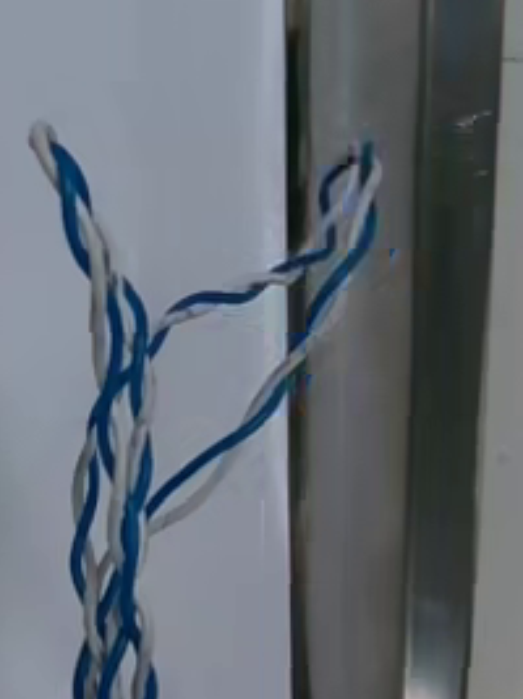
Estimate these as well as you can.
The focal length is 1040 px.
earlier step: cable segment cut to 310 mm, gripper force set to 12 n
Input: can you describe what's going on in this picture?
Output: some twisted blue and white wires hang in front of a pale, smooth surface, with a loop sticking out to the right. behind the loop there's a grey, metallic-looking vertical strip. the picture is a bit blurry.
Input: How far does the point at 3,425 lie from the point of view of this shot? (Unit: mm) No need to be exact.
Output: 172 millimeters
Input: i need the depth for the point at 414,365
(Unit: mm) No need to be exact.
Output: 156 millimeters
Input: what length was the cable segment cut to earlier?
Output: 310 mm
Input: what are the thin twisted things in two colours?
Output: blue and white wires
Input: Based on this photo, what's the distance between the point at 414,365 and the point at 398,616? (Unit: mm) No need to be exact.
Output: 40 millimeters
